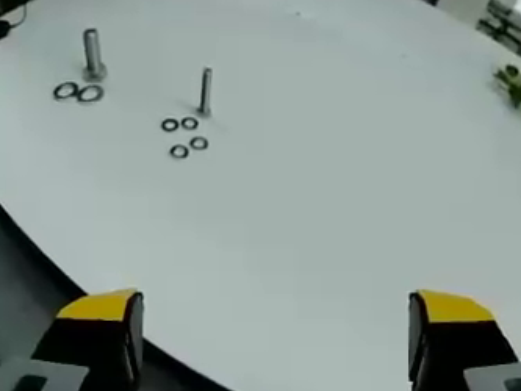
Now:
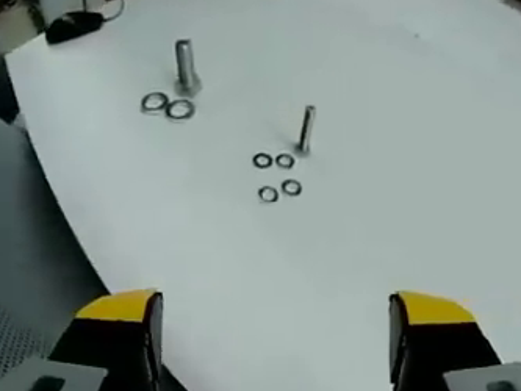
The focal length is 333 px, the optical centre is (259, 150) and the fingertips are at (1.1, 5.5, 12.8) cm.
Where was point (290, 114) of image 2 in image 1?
[190, 83]
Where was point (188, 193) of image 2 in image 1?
[106, 161]
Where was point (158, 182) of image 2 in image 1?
[78, 156]
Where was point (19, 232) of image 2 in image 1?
out of view
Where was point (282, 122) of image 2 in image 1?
[183, 92]
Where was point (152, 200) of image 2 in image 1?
[75, 173]
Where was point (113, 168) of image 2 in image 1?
[35, 151]
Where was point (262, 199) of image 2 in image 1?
[173, 156]
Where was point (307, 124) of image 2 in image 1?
[205, 86]
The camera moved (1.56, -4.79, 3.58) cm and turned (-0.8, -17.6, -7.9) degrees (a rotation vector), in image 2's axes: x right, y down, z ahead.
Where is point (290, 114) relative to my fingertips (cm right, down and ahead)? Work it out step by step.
Same point in image 1: (190, 83)
Lens distortion: too large to triangulate
Estimated depth ≈ 37.6 cm
Right of the camera = (x − centre x) × depth ÷ focal length = (290 − 259) × 37.6 ÷ 333 = 3.5 cm
Down from the camera = (y − centre y) × depth ÷ focal length = (114 − 150) × 37.6 ÷ 333 = -4.1 cm
Offset = (right, down, depth) − fingertips = (3.5, -4.1, 37.6) − (1.1, 5.5, 12.8) = (2.4, -9.6, 24.8) cm
Is that point where the fingertips would close? no
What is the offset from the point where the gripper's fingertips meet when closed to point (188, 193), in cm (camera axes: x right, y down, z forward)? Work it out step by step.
Same point in image 1: (106, 161)
Lens distortion: large, but it has little effect on this depth
With the camera's turn undone = (106, 161) rotated by (0.8, 17.6, 7.9) degrees = (218, 143)
Disparity in y = 143 − 193 = -50 px
Pixels from centre = 143 − 150 = -7 px
Depth = (focal length × move down − pixels from centre × move ahead) ÷ disparity = (333 × (-4.79) − (-7) × 3.58) ÷ (-50) = (-1595.07 − (-25.06)) ÷ (-50) = -1570.01 ÷ (-50) = 31.4 cm
Right of the camera = (x − centre x) × depth ÷ focal length = (188 − 259) × 31.4 ÷ 333 = -6.7 cm
Down from the camera = (y − centre y) × depth ÷ focal length = (193 − 150) × 31.4 ÷ 333 = 4.1 cm
Offset = (right, down, depth) − fingertips = (-6.7, 4.1, 31.4) − (1.1, 5.5, 12.8) = (-7.8, -1.4, 18.6) cm
Is that point where the fingertips would close? no
